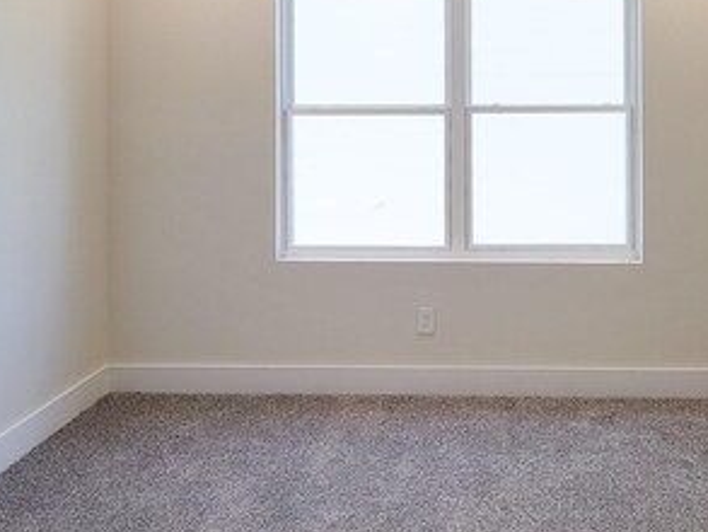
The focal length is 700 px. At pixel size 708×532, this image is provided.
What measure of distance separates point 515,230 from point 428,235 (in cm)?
42

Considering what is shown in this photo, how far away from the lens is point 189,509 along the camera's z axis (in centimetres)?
251

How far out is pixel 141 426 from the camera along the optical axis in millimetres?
3203

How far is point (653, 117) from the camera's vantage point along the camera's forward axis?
2962 millimetres

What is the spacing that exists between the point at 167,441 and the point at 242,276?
30.3 inches

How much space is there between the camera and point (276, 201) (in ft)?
10.9

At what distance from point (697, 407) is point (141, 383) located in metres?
2.55

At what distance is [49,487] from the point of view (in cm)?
274

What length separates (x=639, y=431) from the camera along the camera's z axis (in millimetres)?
2850

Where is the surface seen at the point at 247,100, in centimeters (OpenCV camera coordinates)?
(-48, -78, 326)

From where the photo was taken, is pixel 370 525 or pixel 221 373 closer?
pixel 370 525

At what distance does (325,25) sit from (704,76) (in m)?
1.79

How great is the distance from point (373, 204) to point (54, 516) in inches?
67.5

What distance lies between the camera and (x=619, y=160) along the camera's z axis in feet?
10.3

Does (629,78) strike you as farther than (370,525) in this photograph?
Yes

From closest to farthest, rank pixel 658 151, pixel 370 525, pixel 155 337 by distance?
pixel 370 525 → pixel 658 151 → pixel 155 337

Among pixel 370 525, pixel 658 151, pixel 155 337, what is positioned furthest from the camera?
pixel 155 337

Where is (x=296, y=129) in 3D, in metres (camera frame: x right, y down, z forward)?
(-0.27, -0.67, 3.37)

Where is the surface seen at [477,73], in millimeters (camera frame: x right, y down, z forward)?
(595, -924, 3188)

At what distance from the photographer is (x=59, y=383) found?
10.7ft

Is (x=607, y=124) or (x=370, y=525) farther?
(x=607, y=124)

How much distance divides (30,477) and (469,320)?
5.93 feet

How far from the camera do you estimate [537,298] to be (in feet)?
10.6
